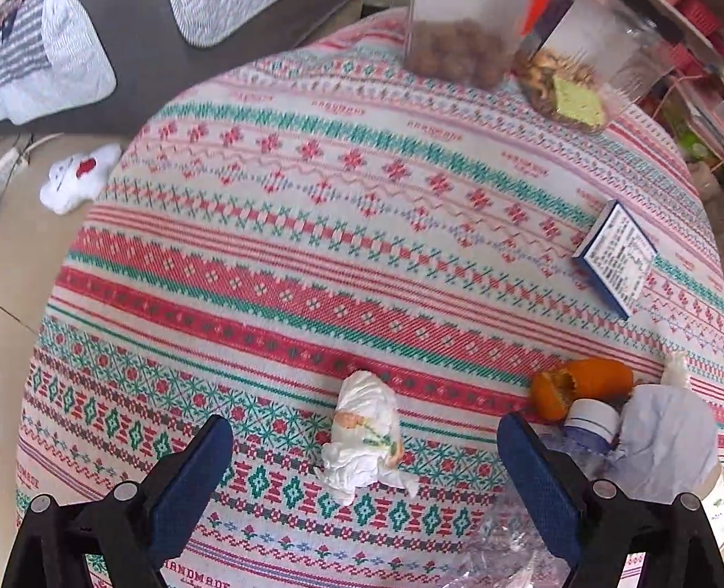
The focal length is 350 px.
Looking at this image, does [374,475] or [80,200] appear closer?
[374,475]

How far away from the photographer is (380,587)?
0.429 feet

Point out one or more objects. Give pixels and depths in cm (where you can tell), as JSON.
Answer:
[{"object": "small card box", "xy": [617, 256], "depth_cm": 19.4}, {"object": "desk", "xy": [316, 222], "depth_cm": 19.2}, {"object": "crumpled tissue wad", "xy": [363, 436], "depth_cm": 13.6}, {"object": "paper ball", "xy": [665, 441]}]

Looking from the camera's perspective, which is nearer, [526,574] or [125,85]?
[526,574]

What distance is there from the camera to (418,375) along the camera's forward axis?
0.561 ft

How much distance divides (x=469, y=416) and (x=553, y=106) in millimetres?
269

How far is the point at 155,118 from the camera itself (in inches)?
8.46

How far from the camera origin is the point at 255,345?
166 mm

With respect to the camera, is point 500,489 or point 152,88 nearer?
point 500,489

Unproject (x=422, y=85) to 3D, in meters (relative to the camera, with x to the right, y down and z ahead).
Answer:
(0.049, -0.175, 0.249)

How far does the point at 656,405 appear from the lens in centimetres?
11.6

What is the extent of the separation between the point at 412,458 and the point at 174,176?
8.67 inches

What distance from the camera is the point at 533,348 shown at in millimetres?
185

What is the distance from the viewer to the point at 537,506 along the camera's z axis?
74 millimetres

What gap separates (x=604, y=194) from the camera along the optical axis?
0.237 metres

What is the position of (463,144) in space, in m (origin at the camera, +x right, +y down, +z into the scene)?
(0.072, -0.109, 0.226)

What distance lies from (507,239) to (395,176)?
0.081 metres

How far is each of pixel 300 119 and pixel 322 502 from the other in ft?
0.774
